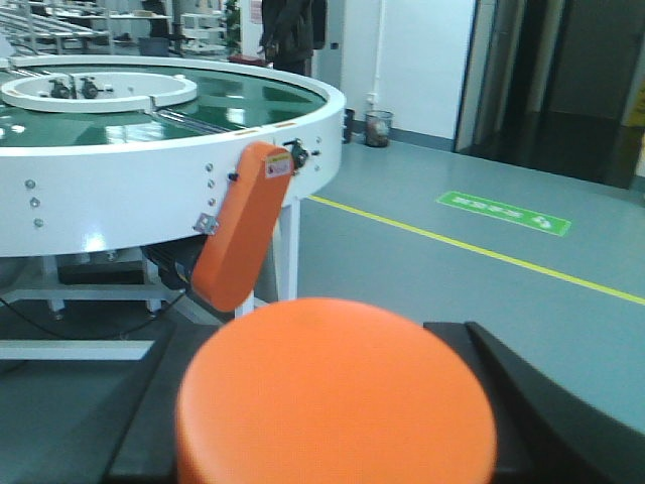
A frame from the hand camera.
[INFO] greater camera distance (the spot at (601, 315), the spot at (17, 223)): the spot at (601, 315)
[INFO] depth of the spot at (466, 248): 2.59 meters
[INFO] distance from camera to the spot at (41, 121): 1.42 meters
